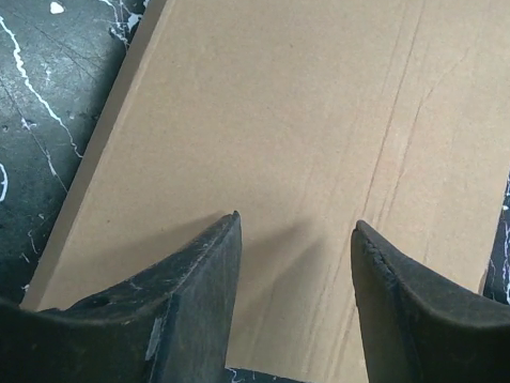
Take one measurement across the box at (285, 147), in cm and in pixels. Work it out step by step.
True size ≈ 17.3 cm
Edge pixels: (115, 82), (494, 228)
Size in pixels = √((494 − 115)² + (228 − 82)²) = 406 px
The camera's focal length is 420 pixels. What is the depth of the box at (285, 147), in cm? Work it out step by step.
Depth = focal length × true size / size in pixels = 420 × 17.3 / 406 = 17.9 cm
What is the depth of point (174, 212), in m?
0.15
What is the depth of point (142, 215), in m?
0.14
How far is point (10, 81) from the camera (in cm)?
14.6
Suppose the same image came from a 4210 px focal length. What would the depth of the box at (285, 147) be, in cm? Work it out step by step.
Depth = focal length × true size / size in pixels = 4210 × 17.3 / 406 = 179.4 cm
